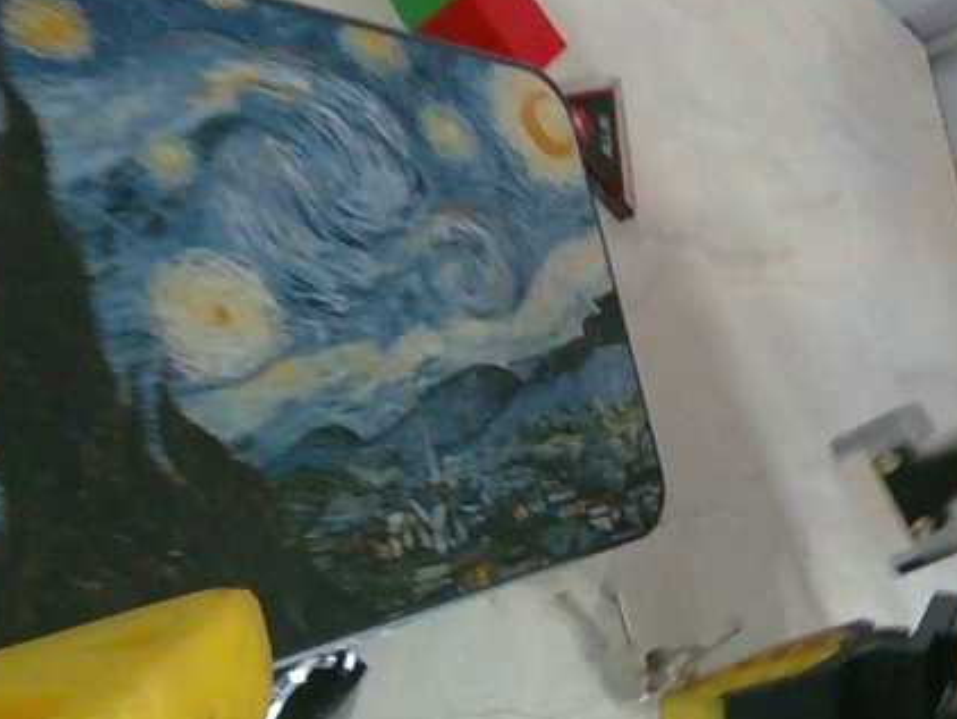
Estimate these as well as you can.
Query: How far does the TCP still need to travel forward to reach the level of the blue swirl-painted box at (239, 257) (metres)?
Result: 0.079 m.
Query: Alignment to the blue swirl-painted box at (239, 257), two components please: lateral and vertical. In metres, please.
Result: 0.067 m to the left / 0.010 m up.
